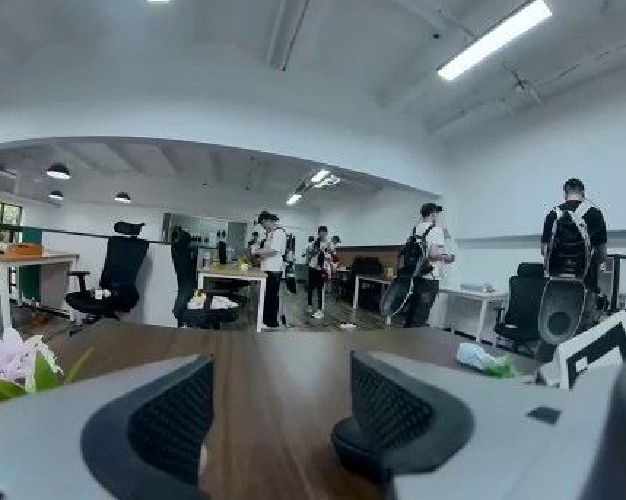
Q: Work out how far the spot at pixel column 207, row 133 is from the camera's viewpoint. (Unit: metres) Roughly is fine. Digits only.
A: 2.10
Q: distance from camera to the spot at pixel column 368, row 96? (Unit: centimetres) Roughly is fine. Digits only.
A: 280
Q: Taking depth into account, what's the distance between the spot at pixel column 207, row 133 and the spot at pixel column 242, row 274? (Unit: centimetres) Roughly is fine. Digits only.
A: 166
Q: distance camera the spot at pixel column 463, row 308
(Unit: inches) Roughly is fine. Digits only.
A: 121
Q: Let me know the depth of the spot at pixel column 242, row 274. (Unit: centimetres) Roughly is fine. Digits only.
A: 234
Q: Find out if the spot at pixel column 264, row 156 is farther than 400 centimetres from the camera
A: Nope
